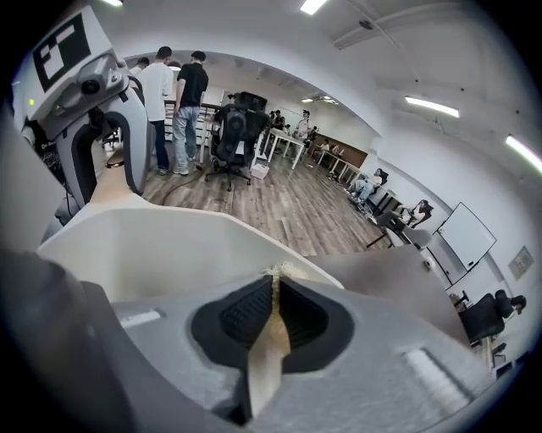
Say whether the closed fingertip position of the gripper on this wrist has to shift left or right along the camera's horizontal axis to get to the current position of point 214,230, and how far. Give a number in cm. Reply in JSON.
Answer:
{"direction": "left", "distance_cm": 5.1}

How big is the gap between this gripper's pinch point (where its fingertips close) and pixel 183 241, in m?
0.087

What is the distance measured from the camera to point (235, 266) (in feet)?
0.400

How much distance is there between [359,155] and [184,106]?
5670 mm

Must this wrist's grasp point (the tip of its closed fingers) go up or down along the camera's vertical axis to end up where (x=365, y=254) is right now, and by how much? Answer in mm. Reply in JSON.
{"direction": "down", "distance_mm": 59}

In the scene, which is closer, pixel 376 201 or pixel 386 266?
pixel 386 266

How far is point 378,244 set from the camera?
76.18 inches

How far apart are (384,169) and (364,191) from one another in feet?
4.203

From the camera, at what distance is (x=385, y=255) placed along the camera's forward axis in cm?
32.8

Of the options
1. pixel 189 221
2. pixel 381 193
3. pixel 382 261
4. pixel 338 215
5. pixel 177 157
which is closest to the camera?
pixel 189 221

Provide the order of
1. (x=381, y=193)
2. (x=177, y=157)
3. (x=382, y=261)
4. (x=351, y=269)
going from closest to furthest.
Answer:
(x=351, y=269) → (x=382, y=261) → (x=177, y=157) → (x=381, y=193)

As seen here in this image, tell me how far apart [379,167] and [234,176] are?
4714 mm

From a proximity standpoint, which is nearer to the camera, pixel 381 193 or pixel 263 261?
pixel 263 261

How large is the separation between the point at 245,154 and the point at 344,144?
17.900ft

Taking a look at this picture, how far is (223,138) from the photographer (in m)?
1.348

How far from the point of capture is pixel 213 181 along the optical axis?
1785mm

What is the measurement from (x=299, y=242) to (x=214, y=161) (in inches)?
71.37

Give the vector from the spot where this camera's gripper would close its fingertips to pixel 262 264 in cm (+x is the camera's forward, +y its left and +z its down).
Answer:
(1.4, 0.4, -0.3)

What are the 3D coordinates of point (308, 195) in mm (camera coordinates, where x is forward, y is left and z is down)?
(2472, -689, -348)

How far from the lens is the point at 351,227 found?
2095 millimetres

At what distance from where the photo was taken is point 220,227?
4.80 inches

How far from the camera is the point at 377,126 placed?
9.849 ft

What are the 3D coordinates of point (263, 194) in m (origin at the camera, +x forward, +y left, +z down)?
(1.951, 0.152, -0.297)

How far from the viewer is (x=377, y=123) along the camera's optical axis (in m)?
2.942

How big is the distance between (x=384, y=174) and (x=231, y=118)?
456.3cm

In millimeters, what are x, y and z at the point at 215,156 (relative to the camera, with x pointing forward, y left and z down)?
(1511, 756, -748)
